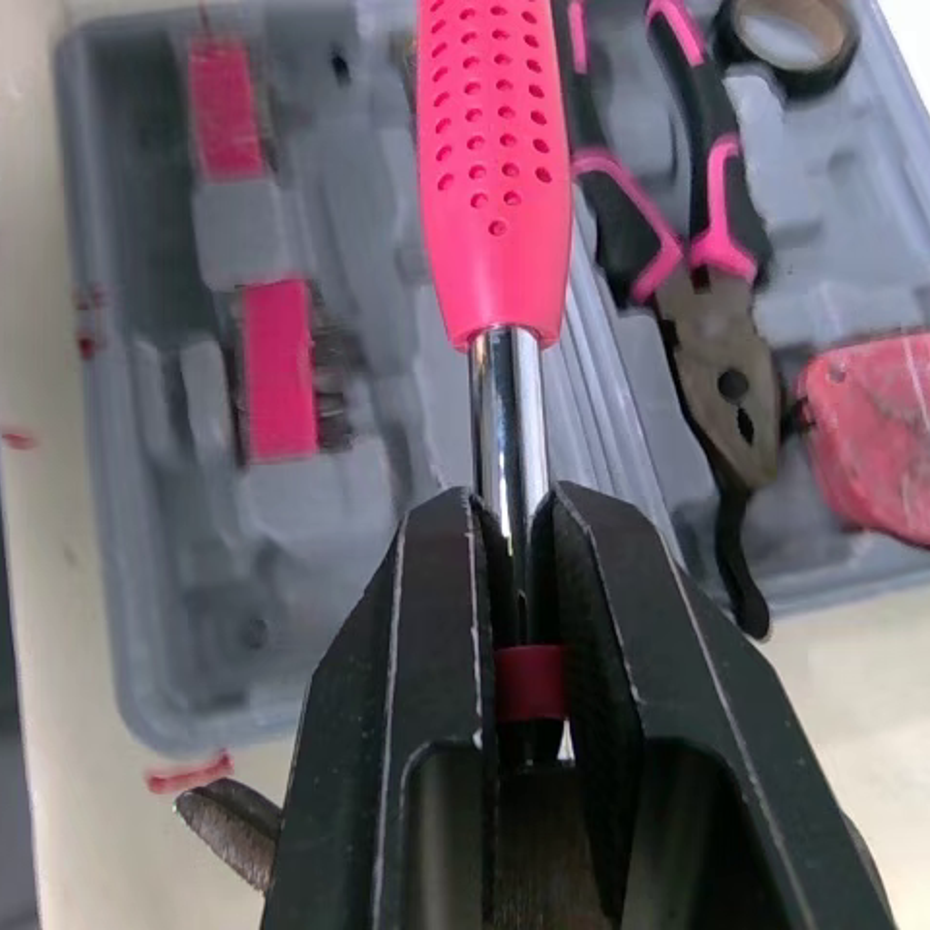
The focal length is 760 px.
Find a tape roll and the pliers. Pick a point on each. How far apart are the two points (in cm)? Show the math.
Tape roll: pixel (756, 30), depth ≈ 21.8 cm
Pliers: pixel (700, 285), depth ≈ 20.0 cm
Gap across the image ≈ 8.3 cm
Depth gap = 21.8 - 20.0 = 1.8 cm
Total distance = sqrt(gap across the image^2 + depth gap^2) = sqrt(8.3^2 + 1.8^2) = 8.5 cm
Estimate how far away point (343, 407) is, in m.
0.19
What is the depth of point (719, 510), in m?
0.19
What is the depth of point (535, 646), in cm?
8.3
